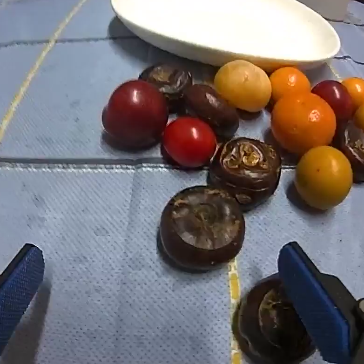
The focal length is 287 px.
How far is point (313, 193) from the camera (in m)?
0.143
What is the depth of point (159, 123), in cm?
16.8
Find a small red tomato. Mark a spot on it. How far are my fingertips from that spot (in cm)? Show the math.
Where the fingertips would meet: at (159, 242), depth ≈ 13.1 cm
Small red tomato: at (189, 142), depth ≈ 16.0 cm
Ahead = object depth − fingertip depth = 16.0 − 13.1 = 2.9 cm
Right of the fingertips ≈ 1.6 cm
Down from the fingertips ≈ -4.9 cm
Straight-line distance = √(ahead² + right² + down²) = √(2.9² + 1.6² + (-4.9)²) = 5.9 cm
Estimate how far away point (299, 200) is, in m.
0.163
